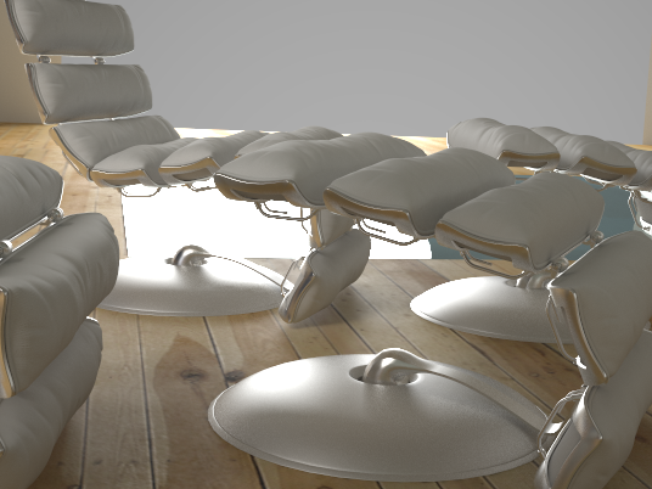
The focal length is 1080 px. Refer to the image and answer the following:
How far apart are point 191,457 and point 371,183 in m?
0.46

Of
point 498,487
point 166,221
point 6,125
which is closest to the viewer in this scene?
point 498,487

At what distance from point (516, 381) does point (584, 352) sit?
65 centimetres

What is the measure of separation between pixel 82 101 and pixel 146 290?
1.45 ft

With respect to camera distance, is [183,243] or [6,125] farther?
[6,125]

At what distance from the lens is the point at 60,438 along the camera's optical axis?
158cm

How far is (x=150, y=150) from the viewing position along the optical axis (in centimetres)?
236

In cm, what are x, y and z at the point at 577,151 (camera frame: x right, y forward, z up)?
(52, 220, 19)

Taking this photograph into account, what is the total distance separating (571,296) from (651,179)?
38.6 inches

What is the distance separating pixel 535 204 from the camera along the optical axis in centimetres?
142

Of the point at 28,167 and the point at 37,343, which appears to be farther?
the point at 28,167

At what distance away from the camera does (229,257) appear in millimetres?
2537

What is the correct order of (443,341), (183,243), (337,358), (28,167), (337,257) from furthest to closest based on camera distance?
(183,243), (337,257), (443,341), (337,358), (28,167)

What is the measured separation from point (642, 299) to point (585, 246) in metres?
2.07

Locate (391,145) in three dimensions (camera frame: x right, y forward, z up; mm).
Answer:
(109, 1801, 166)

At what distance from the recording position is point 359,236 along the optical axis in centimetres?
266

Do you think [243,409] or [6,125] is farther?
[6,125]

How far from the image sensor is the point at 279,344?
2.12m

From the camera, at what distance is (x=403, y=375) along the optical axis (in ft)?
5.53

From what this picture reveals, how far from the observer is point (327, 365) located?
70.0 inches

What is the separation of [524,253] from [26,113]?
22.4 ft

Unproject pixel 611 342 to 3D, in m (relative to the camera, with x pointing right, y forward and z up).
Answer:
(0.35, 1.30, -0.12)

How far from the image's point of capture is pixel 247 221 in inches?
144
